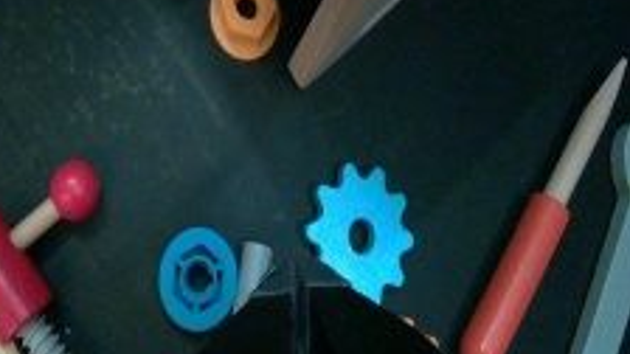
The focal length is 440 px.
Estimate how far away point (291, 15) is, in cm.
21.7
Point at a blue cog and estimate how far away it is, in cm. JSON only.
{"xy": [369, 265], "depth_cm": 21.0}
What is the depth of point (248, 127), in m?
0.21
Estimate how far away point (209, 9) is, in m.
0.21
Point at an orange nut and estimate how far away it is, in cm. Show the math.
Position in the image: (243, 4)
Endpoints: (212, 14), (277, 14)
Size in the image = 277 - 212 = 65 px
Physical size ≈ 3.0 cm
Depth = focal length · physical size / size in the image = 440 · 3.0 / 65 = 20.3 cm
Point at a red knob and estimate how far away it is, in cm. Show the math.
Position in the image: (74, 186)
Endpoints: (52, 191), (99, 191)
Size in the image = 99 - 52 = 47 px
Physical size ≈ 1.8 cm
Depth = focal length · physical size / size in the image = 440 · 1.8 / 47 = 16.9 cm
